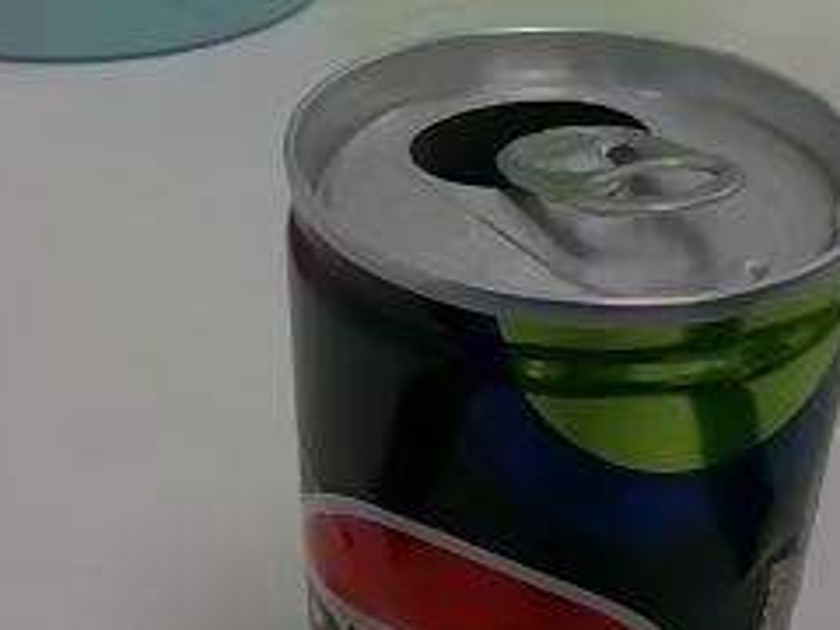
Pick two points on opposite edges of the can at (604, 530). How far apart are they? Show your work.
Actual span ≈ 4.8 cm
Edge pixels: (306, 530), (810, 530)
Apparent span = 810 - 306 = 504 px
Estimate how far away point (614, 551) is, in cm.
11.6
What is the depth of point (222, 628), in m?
0.21
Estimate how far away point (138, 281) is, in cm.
29.2
